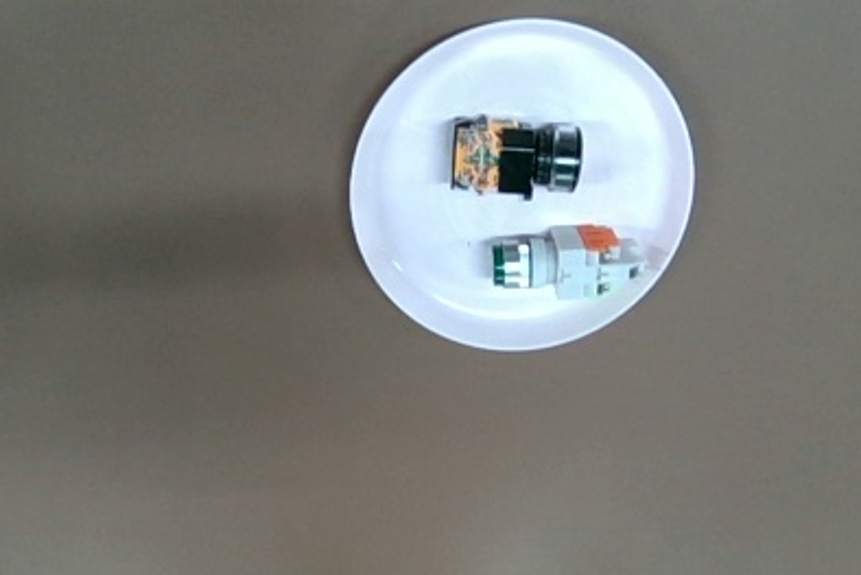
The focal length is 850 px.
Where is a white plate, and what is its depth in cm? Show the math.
Position in the image: (538, 71)
Edge pixels: (352, 184), (691, 184)
Size in pixels = 691 − 352 = 339 px
Physical size ≈ 18.3 cm
Distance = focal length × physical size ÷ size in pixels = 850 × 18.3 ÷ 339 = 45.9 cm
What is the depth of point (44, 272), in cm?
49.6
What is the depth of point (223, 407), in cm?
54.0
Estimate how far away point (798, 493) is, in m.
0.568
